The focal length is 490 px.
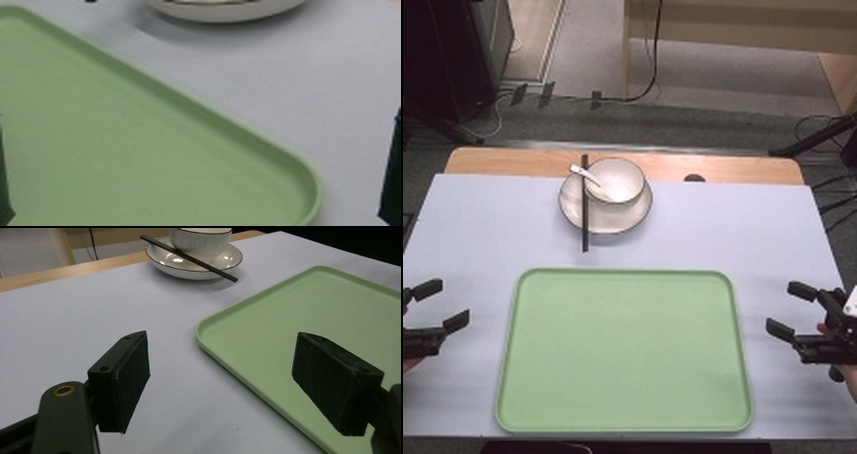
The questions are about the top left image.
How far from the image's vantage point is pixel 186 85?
1.128 feet

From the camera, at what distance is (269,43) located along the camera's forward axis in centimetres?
38.5

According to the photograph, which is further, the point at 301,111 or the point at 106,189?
the point at 301,111

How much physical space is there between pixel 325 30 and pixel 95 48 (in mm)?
181

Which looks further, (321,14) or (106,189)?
(321,14)

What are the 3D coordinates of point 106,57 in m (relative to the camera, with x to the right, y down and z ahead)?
(-0.070, -0.041, 0.363)

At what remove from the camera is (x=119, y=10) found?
1.518ft

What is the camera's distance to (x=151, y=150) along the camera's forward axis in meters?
0.282

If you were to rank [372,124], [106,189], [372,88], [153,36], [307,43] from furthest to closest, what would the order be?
[153,36], [307,43], [372,88], [372,124], [106,189]

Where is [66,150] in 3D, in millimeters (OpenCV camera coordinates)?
(-81, 23, 288)

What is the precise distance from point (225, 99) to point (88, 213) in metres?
0.125

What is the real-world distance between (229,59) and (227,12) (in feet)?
0.128

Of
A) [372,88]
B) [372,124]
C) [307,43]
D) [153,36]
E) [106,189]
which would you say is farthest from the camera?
[153,36]

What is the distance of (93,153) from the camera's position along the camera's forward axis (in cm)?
28.4

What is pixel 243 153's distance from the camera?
0.893 feet

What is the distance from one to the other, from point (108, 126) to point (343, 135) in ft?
0.464

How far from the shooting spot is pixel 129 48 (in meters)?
0.397

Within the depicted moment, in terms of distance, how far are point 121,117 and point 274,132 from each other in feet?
0.315

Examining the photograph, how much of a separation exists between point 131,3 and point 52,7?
3.10 inches

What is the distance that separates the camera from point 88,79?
354mm

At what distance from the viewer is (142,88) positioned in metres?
0.334

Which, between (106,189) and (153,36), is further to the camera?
(153,36)

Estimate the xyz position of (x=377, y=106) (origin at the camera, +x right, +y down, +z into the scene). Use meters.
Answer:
(0.108, -0.004, 0.307)
